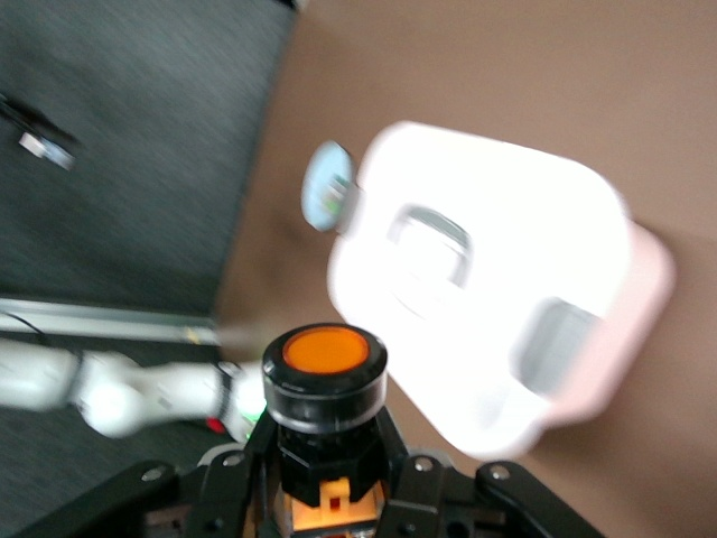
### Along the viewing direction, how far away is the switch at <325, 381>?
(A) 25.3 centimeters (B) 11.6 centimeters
(B)

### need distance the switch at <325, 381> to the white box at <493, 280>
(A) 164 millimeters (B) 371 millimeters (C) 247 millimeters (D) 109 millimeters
(C)

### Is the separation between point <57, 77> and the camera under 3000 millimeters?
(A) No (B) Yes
(B)

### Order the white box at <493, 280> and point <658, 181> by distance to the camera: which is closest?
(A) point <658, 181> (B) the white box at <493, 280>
(B)

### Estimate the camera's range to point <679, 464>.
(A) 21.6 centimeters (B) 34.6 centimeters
(B)

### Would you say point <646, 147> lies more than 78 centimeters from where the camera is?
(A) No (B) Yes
(A)

